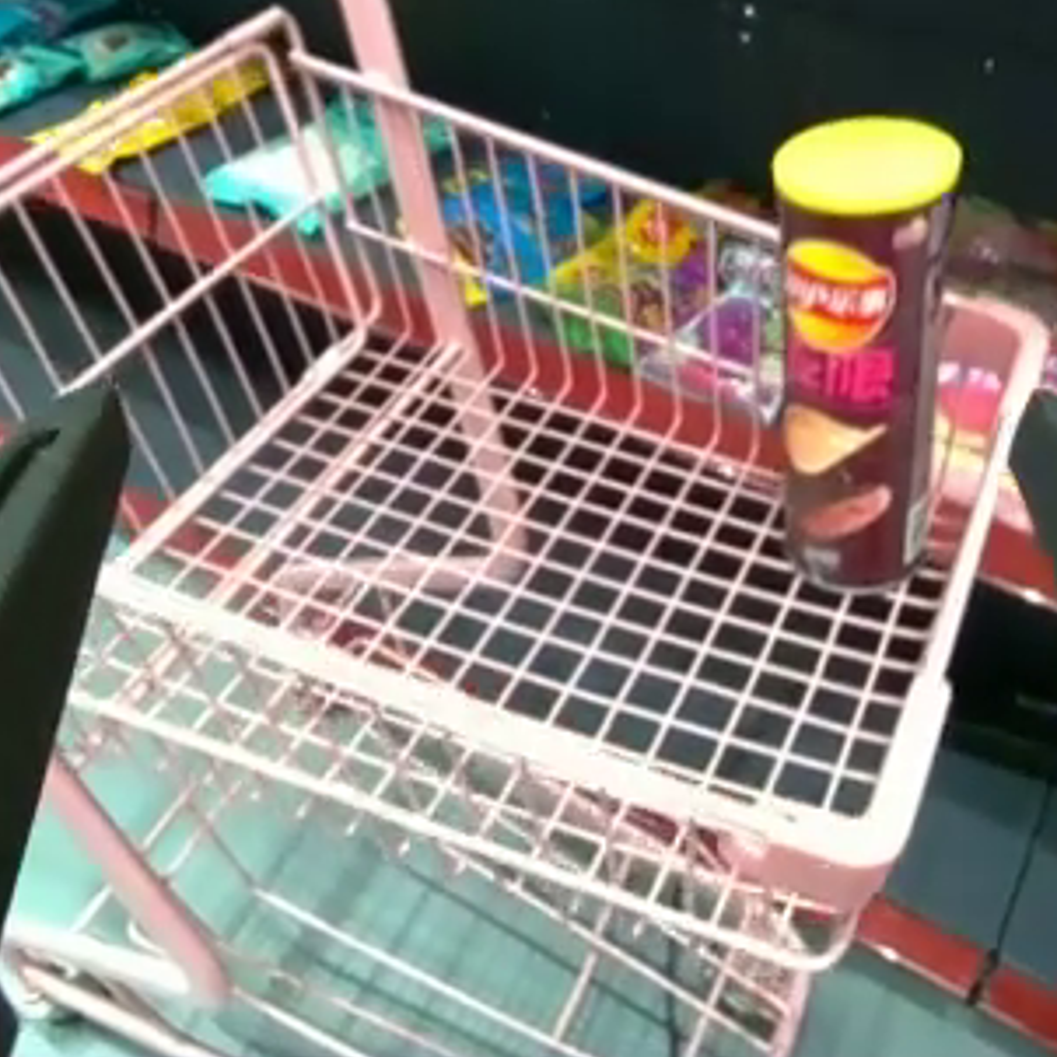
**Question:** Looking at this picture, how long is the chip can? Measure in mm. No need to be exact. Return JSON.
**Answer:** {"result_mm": 215}

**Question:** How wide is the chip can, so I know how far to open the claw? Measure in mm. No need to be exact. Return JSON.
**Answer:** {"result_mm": 60}

